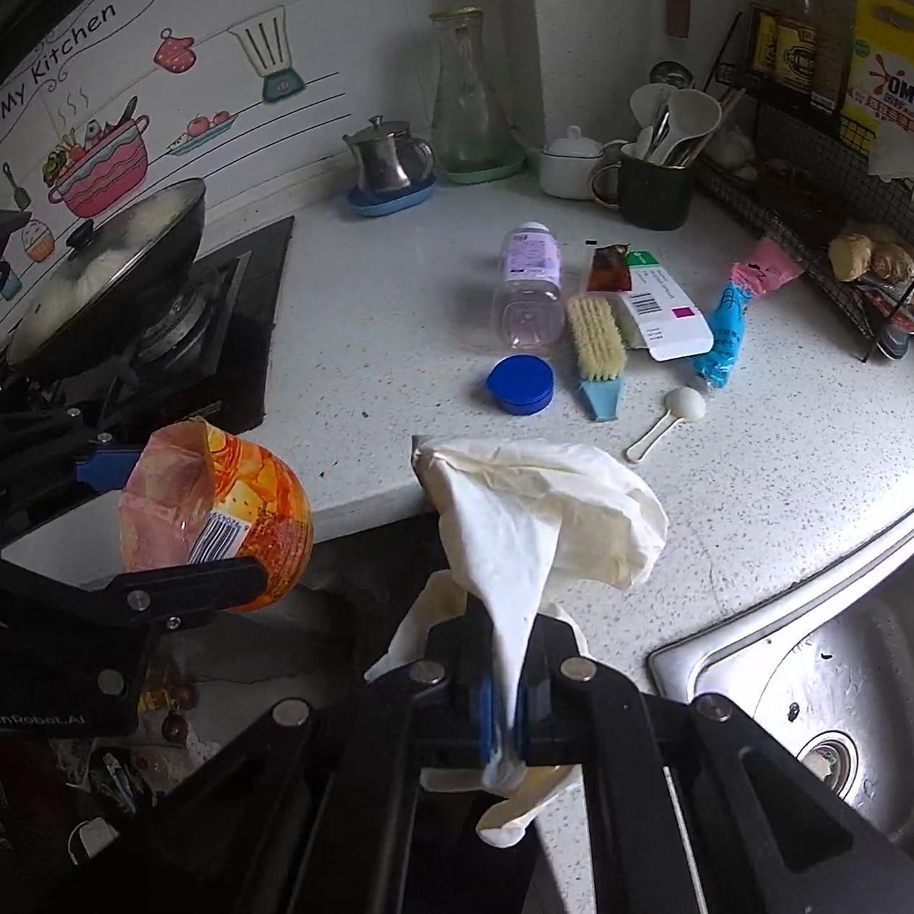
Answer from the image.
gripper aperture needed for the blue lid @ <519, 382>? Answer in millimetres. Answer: 46 millimetres
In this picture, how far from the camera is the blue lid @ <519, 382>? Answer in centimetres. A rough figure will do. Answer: 30 centimetres
